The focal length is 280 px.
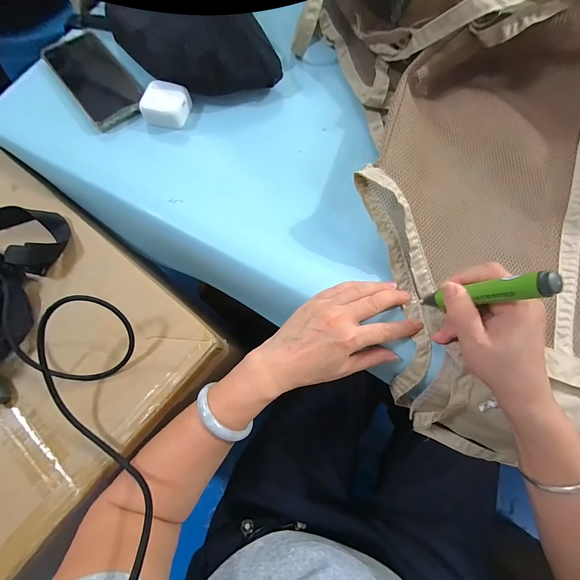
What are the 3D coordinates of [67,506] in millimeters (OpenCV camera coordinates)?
(-218, 213, 267)

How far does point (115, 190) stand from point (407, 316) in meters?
0.368

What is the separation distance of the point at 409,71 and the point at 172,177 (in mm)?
309

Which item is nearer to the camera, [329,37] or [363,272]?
[363,272]

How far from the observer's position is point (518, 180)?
0.339 meters

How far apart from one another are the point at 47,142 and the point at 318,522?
24.18 inches

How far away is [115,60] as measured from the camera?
39.7 centimetres

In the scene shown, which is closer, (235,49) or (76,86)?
(235,49)

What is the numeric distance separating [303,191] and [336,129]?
0.103m

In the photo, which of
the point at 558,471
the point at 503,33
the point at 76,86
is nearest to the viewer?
the point at 558,471

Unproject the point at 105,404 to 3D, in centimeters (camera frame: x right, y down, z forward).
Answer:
(-20.1, 12.6, 30.2)

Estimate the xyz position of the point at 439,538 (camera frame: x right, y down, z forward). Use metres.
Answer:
(0.210, 0.350, 0.374)

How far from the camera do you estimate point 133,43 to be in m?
0.375

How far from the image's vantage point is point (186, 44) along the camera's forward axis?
0.353 metres

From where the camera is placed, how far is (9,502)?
27.4 centimetres

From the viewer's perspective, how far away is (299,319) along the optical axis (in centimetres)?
28.3

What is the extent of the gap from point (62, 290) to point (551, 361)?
0.551 metres

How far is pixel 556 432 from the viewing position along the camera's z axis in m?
0.223

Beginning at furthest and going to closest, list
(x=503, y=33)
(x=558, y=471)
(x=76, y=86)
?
(x=76, y=86) > (x=503, y=33) > (x=558, y=471)

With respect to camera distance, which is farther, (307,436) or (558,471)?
(307,436)

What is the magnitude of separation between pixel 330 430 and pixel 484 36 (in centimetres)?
54.6

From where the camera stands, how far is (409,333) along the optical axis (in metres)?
0.286

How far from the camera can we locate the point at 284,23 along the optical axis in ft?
1.420
